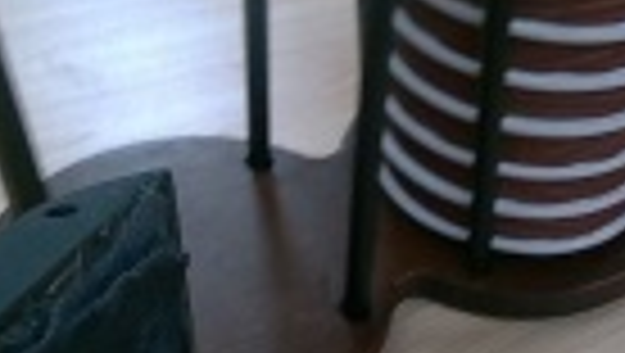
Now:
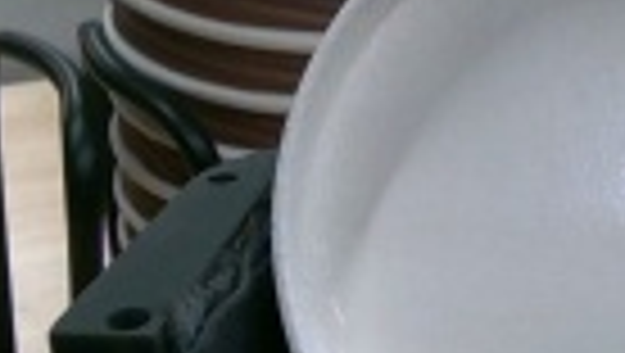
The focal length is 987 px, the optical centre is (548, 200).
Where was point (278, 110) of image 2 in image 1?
out of view
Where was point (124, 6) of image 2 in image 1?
out of view
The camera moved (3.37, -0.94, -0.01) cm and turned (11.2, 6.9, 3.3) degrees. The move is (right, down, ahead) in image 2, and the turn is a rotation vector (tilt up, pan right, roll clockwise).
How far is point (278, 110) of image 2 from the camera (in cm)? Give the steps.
In image 1: out of view, so can't triangulate
Depth by eye: about 20.2 cm
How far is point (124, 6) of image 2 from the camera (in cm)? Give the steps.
In image 1: out of view, so can't triangulate
Depth by eye: about 20.9 cm
